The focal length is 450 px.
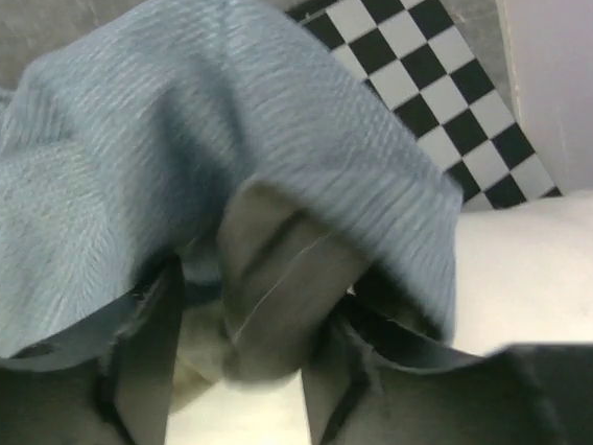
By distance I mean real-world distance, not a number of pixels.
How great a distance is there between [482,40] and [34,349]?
1.741 feet

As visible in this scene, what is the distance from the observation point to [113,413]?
0.208 feet

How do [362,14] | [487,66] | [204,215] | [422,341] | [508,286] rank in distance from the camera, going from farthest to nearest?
[487,66] → [362,14] → [508,286] → [204,215] → [422,341]

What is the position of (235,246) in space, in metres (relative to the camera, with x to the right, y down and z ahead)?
(-0.017, 0.006, 0.119)

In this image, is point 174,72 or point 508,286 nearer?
point 174,72

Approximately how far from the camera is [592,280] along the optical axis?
30.8cm

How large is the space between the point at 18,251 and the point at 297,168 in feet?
0.442

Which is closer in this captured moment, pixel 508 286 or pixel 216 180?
pixel 216 180

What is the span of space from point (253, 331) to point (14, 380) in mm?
83

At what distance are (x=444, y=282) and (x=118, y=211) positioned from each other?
0.091 m

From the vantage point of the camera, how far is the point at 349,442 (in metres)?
0.073

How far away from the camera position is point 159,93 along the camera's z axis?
4.92 inches

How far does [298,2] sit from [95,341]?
43.4cm

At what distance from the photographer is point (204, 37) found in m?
0.127

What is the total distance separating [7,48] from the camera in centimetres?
35.9

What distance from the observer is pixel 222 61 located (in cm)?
12.6

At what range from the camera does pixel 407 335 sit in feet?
0.287

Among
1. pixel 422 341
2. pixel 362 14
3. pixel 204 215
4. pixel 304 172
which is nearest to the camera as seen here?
pixel 422 341

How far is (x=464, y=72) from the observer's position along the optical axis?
17.27 inches

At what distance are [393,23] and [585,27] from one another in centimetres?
18.9

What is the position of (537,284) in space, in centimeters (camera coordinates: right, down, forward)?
(14.8, 3.8, 30.0)

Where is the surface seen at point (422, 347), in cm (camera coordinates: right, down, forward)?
(2.1, 2.1, 8.0)

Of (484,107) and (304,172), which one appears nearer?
(304,172)
